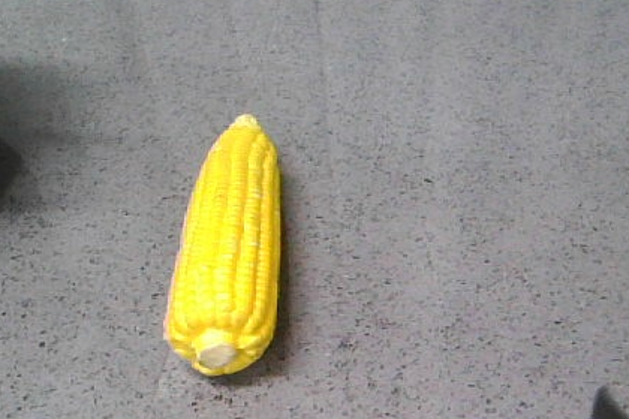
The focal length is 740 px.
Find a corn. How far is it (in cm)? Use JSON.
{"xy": [220, 313], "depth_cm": 31.0}
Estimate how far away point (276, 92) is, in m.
0.515
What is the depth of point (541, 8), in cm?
59.9
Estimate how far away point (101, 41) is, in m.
0.567
